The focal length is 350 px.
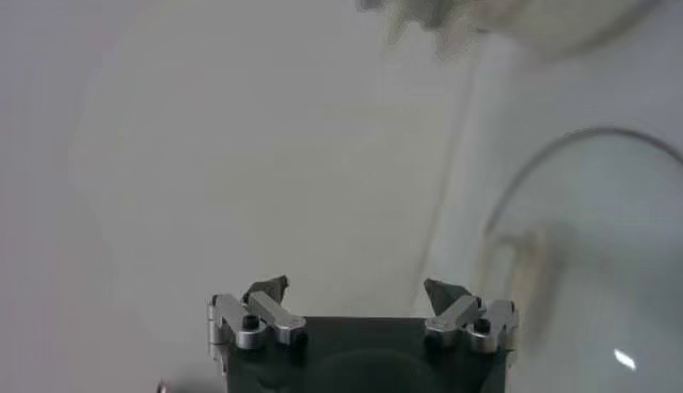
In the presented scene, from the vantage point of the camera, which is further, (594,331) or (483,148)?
(483,148)

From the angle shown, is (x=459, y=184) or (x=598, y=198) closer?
(x=598, y=198)

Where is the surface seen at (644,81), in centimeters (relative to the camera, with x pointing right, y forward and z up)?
(22.3, 25.8, 8.6)

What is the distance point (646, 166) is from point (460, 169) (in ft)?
1.15

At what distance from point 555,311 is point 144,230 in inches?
26.85

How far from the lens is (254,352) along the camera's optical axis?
0.14 meters

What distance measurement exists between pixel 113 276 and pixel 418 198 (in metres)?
0.61

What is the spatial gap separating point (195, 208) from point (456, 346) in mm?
618

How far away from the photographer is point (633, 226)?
9.62 inches

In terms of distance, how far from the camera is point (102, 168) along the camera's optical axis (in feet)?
2.14

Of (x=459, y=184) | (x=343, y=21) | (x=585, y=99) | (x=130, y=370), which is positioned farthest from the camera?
(x=130, y=370)

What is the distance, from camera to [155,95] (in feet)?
2.09

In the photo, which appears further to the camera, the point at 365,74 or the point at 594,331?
the point at 365,74

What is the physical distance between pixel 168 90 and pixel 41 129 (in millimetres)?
249

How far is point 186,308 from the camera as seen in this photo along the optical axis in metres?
0.69

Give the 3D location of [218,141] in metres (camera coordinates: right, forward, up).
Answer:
(-0.235, 0.659, 0.106)

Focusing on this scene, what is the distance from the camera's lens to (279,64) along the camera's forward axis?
64.5 centimetres

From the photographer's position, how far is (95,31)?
631 mm

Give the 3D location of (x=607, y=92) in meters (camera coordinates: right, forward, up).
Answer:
(0.222, 0.292, 0.089)

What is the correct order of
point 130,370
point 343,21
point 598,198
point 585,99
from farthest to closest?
point 130,370 → point 343,21 → point 585,99 → point 598,198

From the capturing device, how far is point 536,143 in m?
0.38

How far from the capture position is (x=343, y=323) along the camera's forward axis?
0.17 metres

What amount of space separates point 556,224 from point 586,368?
12.3cm
